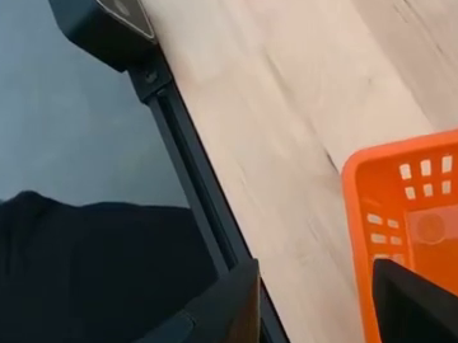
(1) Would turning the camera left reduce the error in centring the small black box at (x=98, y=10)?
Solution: Yes
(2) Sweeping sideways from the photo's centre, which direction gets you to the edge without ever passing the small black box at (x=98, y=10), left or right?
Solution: Right
